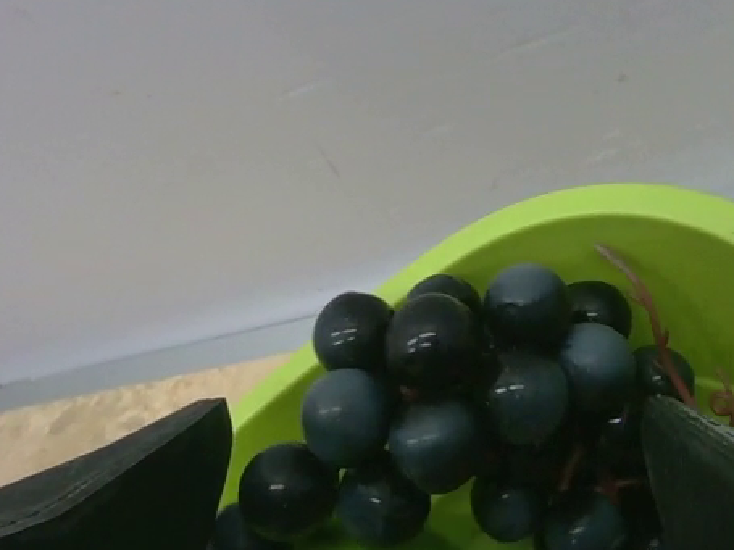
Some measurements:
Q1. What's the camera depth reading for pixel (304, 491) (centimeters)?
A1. 13.7 cm.

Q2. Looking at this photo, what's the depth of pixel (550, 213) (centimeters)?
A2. 15.7 cm.

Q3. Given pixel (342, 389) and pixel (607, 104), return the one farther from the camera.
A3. Pixel (607, 104).

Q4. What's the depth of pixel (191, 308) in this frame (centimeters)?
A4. 33.8 cm.

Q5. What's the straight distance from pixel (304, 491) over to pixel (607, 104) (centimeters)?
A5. 13.4 cm.

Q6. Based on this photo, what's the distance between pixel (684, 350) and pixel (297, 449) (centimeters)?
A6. 9.7 cm.

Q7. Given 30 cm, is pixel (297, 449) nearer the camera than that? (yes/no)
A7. Yes.

